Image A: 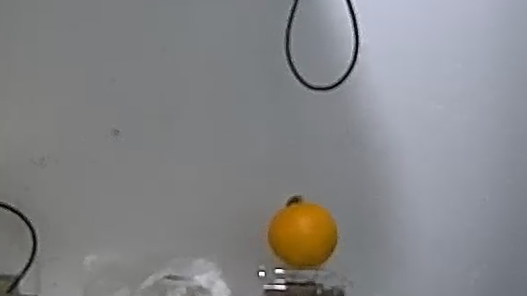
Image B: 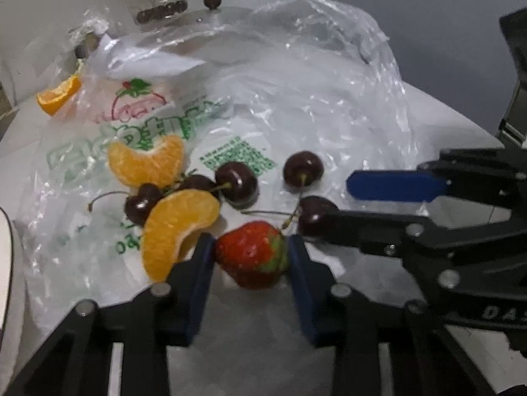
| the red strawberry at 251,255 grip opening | 2.9 cm |
